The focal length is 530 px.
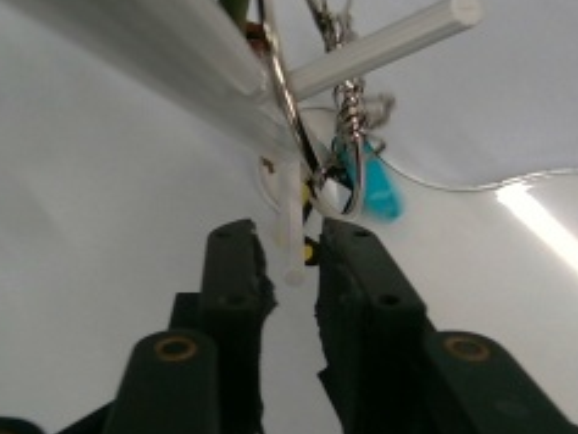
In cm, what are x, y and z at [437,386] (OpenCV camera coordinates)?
(1.8, 2.1, 6.6)

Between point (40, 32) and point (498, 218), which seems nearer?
point (498, 218)

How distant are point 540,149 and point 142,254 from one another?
0.677 ft

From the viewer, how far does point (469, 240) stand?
24.7 cm

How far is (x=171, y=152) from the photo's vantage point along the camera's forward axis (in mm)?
290

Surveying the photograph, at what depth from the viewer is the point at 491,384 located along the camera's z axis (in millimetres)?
63

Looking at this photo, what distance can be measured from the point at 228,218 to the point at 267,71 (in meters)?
0.161

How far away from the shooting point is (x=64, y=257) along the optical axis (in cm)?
30.2

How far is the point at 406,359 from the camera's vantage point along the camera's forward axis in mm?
77

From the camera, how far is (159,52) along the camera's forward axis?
0.085 m

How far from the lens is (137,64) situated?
86 mm

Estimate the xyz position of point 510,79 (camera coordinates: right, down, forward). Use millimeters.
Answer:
(102, -63, 256)

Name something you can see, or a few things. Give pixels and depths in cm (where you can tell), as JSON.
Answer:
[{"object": "blue tag", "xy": [381, 191], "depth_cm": 24.6}, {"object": "thin white peg", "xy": [291, 262]}, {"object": "metal key ring", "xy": [281, 76]}, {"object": "longer white peg", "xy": [391, 35], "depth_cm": 11.3}]

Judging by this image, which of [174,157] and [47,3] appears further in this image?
[174,157]

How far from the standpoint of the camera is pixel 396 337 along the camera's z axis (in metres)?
0.076

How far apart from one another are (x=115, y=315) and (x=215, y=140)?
0.115 m

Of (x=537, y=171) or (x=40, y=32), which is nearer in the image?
(x=537, y=171)
